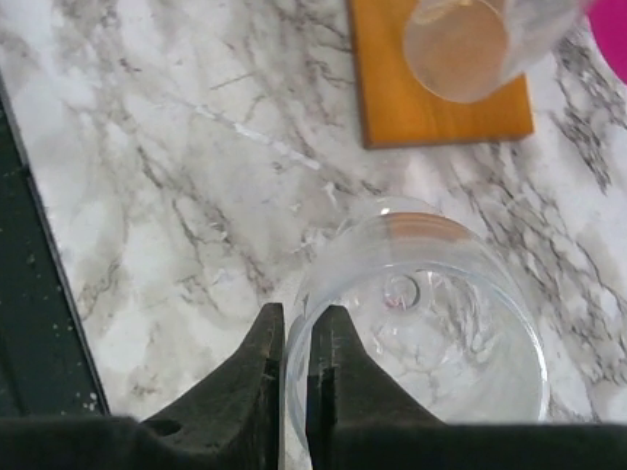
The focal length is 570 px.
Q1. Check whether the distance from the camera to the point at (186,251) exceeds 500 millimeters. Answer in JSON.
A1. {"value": false}

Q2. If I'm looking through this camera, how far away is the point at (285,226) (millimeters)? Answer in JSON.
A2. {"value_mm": 379}

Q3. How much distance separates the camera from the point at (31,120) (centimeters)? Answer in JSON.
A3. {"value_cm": 36.3}

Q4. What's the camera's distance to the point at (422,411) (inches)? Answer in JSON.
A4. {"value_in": 3.1}

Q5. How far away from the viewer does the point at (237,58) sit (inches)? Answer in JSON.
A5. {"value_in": 15.3}

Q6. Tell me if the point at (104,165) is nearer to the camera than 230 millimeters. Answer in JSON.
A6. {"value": false}

